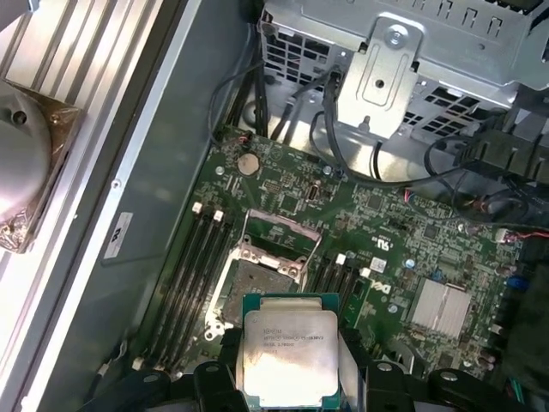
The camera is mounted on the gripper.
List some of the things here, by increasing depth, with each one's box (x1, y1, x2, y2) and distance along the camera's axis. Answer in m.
black cable: [323, 76, 461, 188], 0.252 m
black cable: [207, 61, 263, 147], 0.283 m
silver heatsink: [408, 279, 471, 338], 0.299 m
green motherboard: [133, 128, 520, 377], 0.300 m
black cable: [270, 69, 332, 144], 0.301 m
black cable: [424, 136, 471, 197], 0.303 m
black cable: [484, 189, 529, 221], 0.309 m
black cable: [452, 172, 549, 230], 0.310 m
black cable: [372, 141, 383, 180], 0.322 m
black cable: [255, 36, 268, 137], 0.333 m
black cable: [226, 72, 255, 127], 0.339 m

